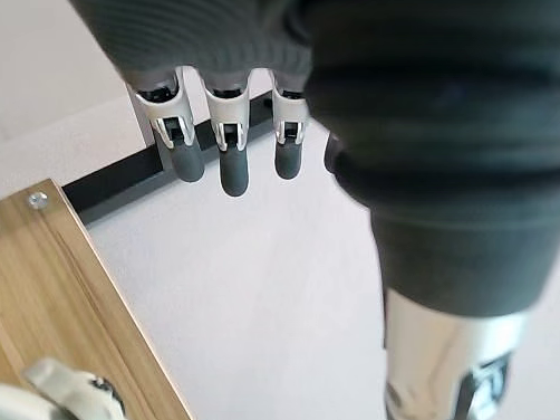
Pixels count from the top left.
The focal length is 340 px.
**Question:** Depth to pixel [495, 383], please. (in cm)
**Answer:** 8.5 cm

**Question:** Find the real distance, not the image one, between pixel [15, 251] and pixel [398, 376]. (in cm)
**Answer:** 13.3 cm

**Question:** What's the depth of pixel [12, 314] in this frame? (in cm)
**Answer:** 11.1 cm

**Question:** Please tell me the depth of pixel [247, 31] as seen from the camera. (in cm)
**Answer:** 6.2 cm

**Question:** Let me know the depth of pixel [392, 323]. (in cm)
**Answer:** 6.3 cm

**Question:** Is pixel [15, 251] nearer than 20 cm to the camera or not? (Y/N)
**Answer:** Y

